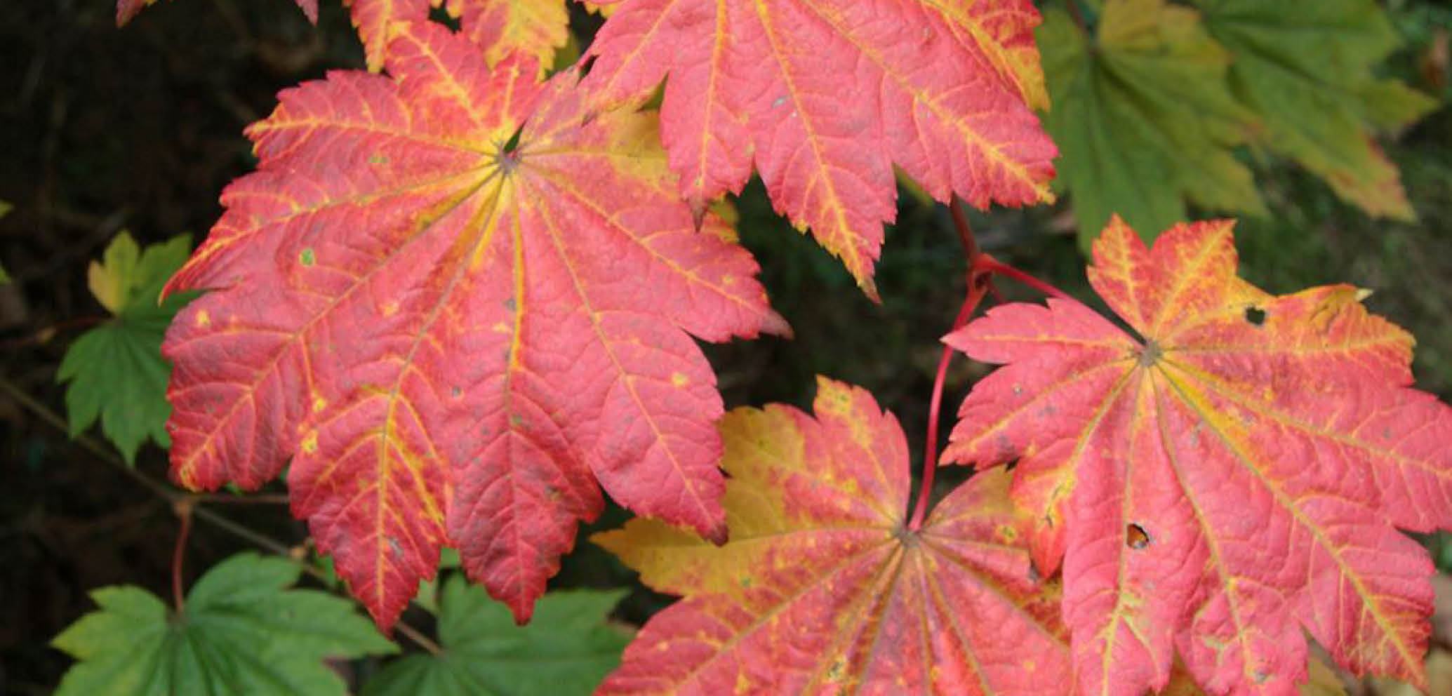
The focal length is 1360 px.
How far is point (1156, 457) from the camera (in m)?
0.220
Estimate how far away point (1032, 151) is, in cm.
20.7
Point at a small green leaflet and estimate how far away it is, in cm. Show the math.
Position in the image: (125, 347)
Endpoints: (111, 440), (149, 246)
Apparent size = √((149 − 111)² + (440 − 246)²) = 198 px
Real size ≈ 4.2 cm
Depth = focal length × real size ÷ apparent size = 1360 × 4.2 ÷ 198 = 28.8 cm
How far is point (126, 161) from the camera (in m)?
0.392
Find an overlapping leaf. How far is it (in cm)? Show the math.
Position in the image: (457, 323)
Endpoints: (175, 288), (784, 328)
Apparent size = √((784 − 175)² + (328 − 288)²) = 610 px
Real size ≈ 9.7 cm
Depth = focal length × real size ÷ apparent size = 1360 × 9.7 ÷ 610 = 21.6 cm
